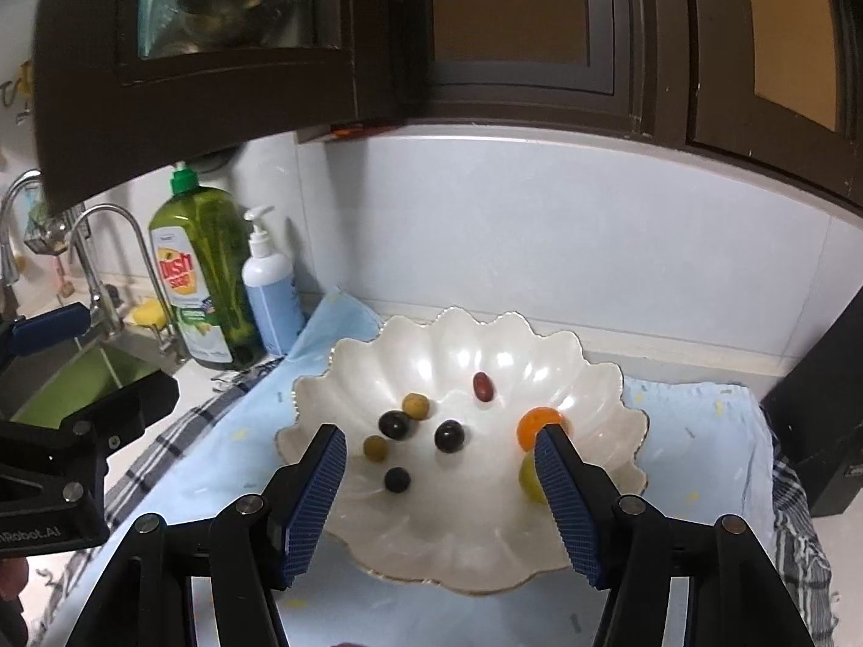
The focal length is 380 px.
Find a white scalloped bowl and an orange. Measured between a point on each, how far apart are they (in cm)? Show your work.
White scalloped bowl: pixel (463, 529), depth ≈ 25.1 cm
Orange: pixel (528, 421), depth ≈ 30.3 cm
Offset across the image ≈ 9.0 cm
Depth offset = 30.3 - 25.1 = 5.2 cm
Straight-line distance = √(offset across the image² + depth offset²) = √(9.0² + 5.2²) = 10.4 cm
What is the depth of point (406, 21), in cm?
36.5
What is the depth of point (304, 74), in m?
0.238
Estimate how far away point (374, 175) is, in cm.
35.1
